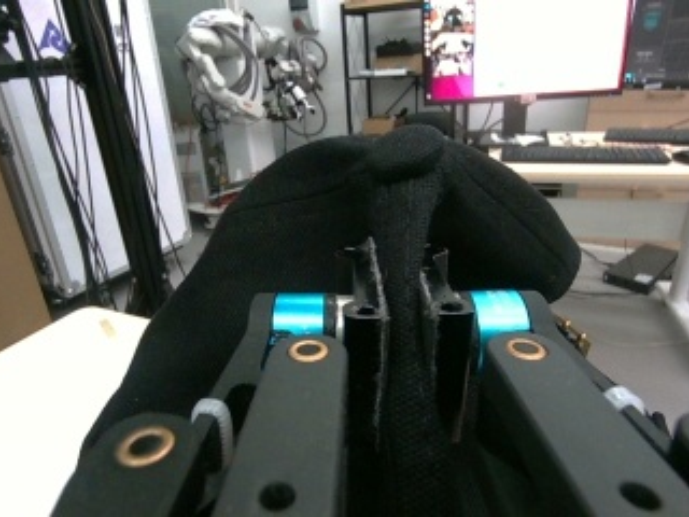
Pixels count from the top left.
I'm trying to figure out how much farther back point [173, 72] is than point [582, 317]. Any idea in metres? 1.25
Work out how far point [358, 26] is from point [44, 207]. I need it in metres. 2.29
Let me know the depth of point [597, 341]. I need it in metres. 1.71
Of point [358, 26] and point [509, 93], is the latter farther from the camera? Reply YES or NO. NO
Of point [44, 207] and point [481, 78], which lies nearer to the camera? point [481, 78]
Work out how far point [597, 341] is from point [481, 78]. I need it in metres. 1.03
